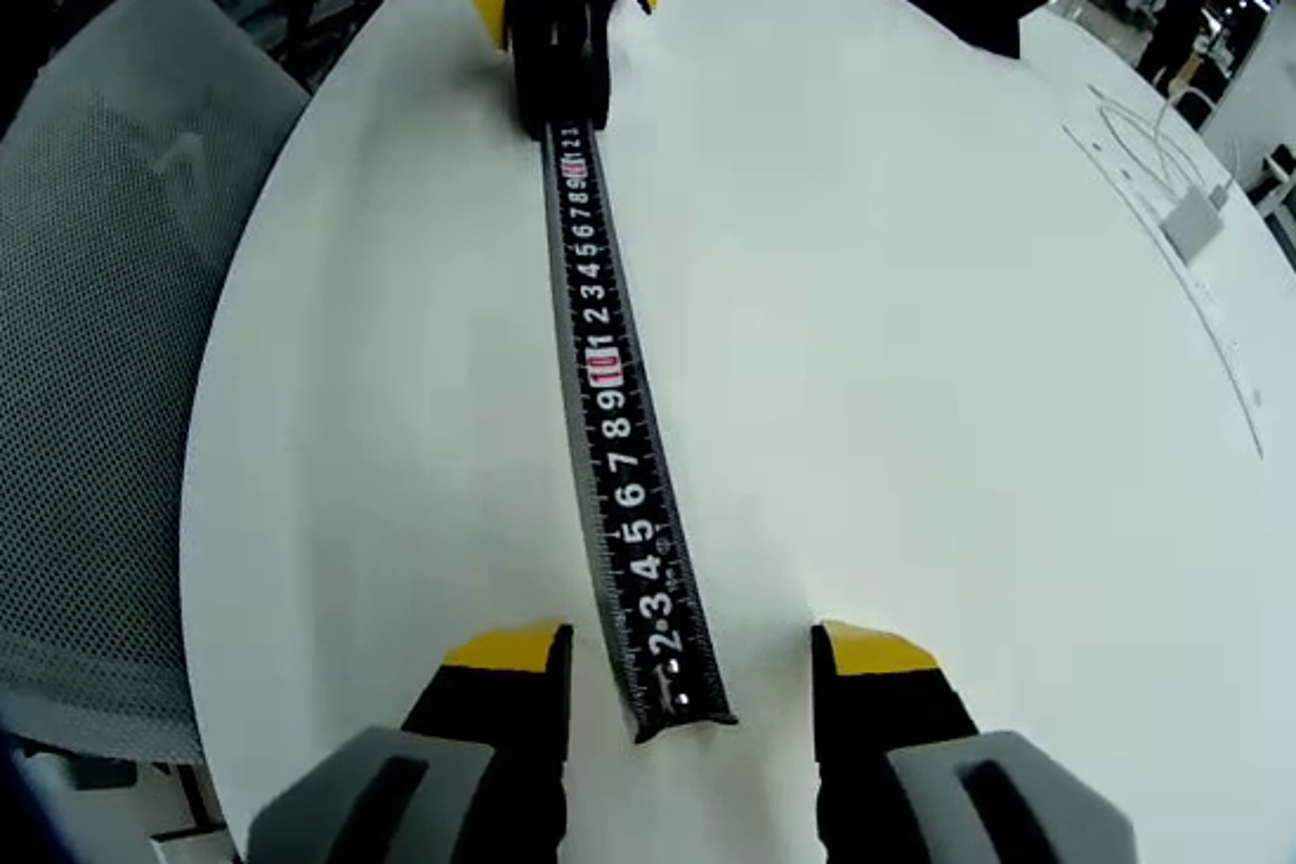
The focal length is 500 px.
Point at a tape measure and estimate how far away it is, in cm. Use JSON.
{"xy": [664, 662], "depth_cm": 11.1}
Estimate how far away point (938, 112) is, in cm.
24.9
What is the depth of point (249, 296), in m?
0.176
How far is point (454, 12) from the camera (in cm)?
31.6
